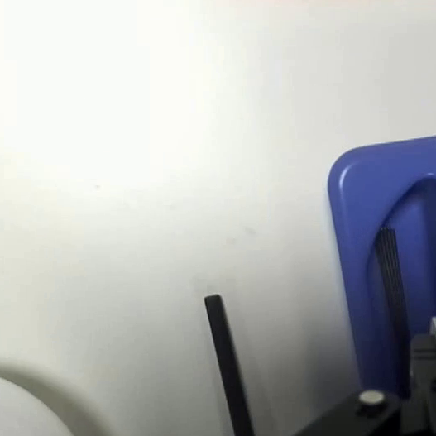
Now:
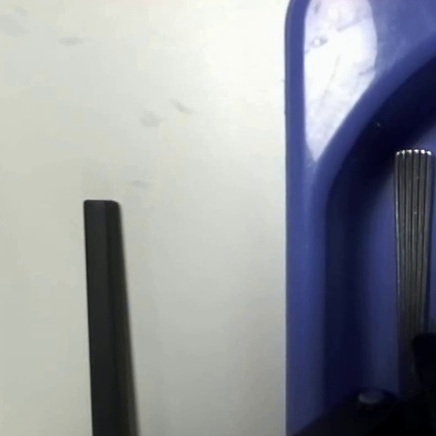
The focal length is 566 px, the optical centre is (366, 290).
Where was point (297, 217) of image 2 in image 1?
[352, 282]
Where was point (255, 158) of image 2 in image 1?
[295, 250]
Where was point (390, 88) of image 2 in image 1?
[386, 211]
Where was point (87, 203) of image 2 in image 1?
[202, 299]
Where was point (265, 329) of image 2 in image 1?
[318, 345]
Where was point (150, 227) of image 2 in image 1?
[240, 303]
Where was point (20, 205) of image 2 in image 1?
[155, 309]
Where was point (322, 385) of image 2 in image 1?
[376, 363]
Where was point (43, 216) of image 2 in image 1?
[171, 312]
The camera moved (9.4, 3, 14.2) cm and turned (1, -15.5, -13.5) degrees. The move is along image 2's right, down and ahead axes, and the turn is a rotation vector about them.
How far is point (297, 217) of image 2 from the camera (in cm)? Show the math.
In image 1: (352, 282)
Lens distortion: small
Corrected for the turn = (352, 282) rotated by (-1, 15.5, 13.5) degrees = (508, 307)
Shift in x = 508 − 297 = 211 px
Pixels from centre = 508 − 366 = 142 px
Depth = (focal length × move right − pixels from centre × move ahead) / shift = (566 × 9.4 − 142 × 14.2) / 211 = (5320.4 − 2016.4) / 211 = 3304 / 211 = 15.7 cm
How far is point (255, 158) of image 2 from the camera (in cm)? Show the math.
In image 1: (295, 250)
Lens distortion: small
Corrected for the turn = (295, 250) rotated by (-1, 15.5, 13.5) degrees = (458, 262)
Shift in x = 458 − 255 = 203 px
Pixels from centre = 458 − 366 = 92 px
Depth = (focal length × move right − pixels from centre × move ahead) / shift = (566 × 9.4 − 92 × 14.2) / 203 = (5320.4 − 1306.4) / 203 = 4014 / 203 = 19.8 cm
